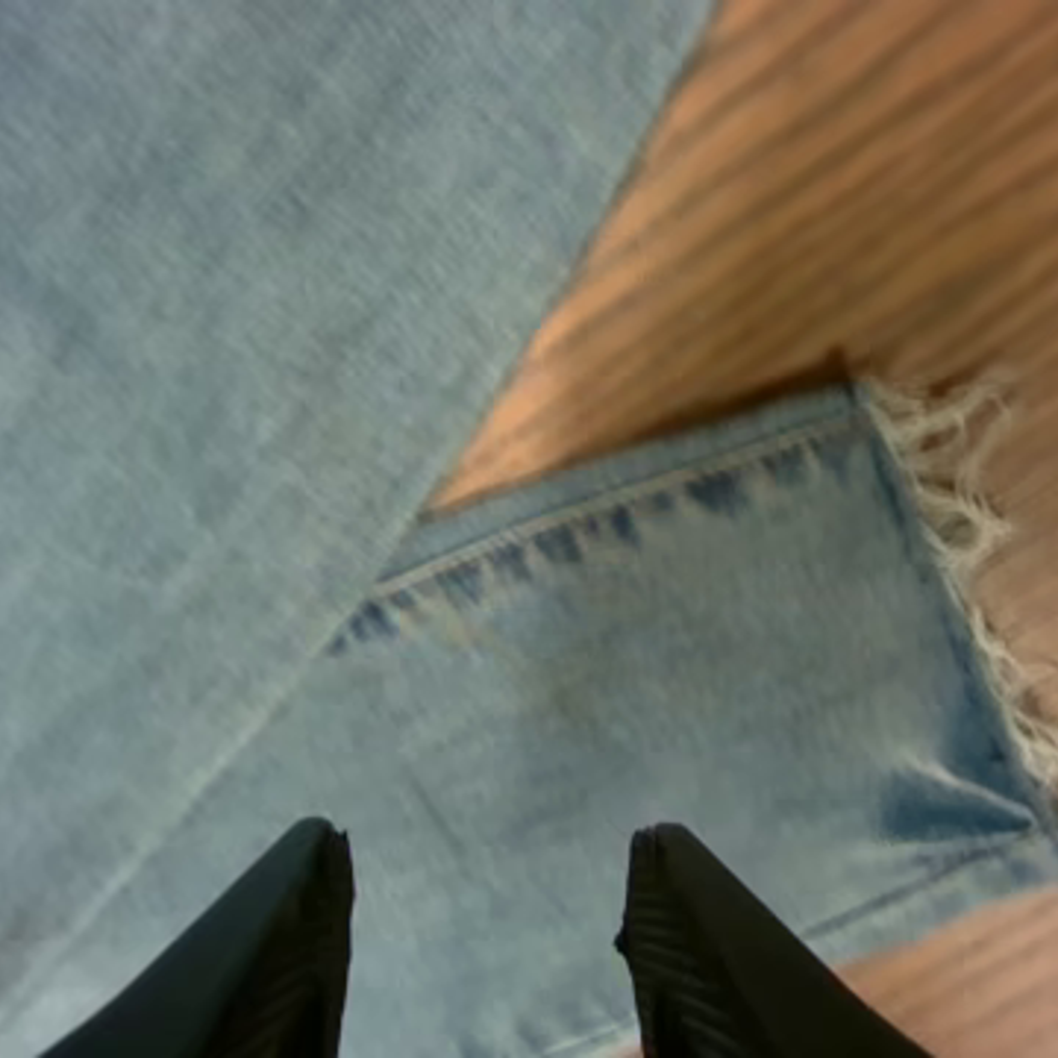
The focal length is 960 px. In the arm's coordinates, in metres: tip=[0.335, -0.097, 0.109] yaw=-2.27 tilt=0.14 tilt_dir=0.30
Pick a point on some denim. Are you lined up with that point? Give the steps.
Denim: at (145, 260)
Spot straight below the gripper: (554, 502)
Error right in the picture ~ -0.087 m
Error up in the picture ~ 0.050 m
Picture right, in the arm's axes = (cos(yaw), sin(yaw)) = (cos(-2.27), sin(-2.27)) = (-0.644, -0.765)
Picture up, in the arm's axes = (-sin(yaw), cos(yaw)) = (0.765, -0.644)
Move = error right * picture right + error up * picture up = -0.087 * (-0.644, -0.765) + 0.050 * (0.765, -0.644) = (0.094, 0.034) m
Target = tip + move = (0.335, -0.097) + (0.094, 0.034) = (0.429, -0.063) m
Distance to move = sqrt(0.094**2 + 0.034**2) = 0.100 m
Lined up (within 0.02 m)? 0.100 >= 0.02, so no
